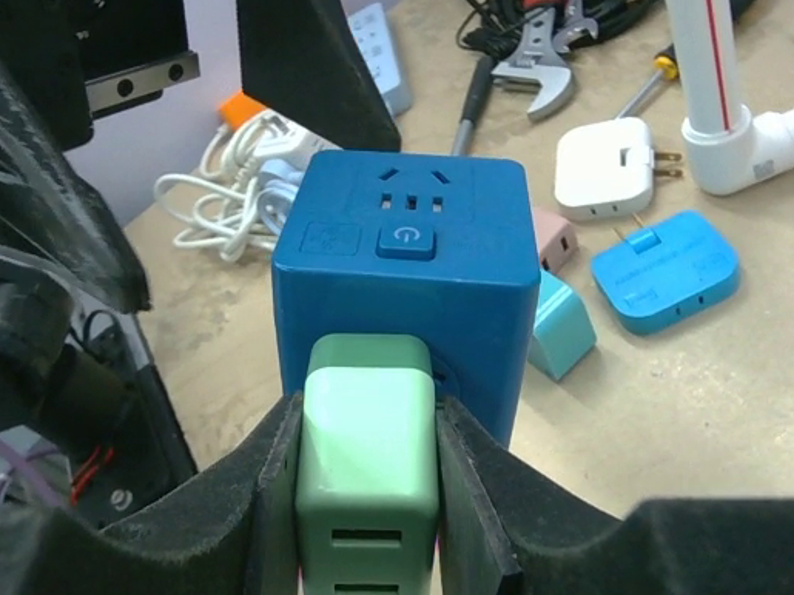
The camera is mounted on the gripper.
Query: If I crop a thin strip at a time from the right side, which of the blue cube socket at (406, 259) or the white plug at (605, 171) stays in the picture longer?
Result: The blue cube socket.
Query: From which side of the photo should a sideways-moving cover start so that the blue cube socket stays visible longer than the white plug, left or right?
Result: Right.
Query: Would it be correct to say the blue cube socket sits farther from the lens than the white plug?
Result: No.
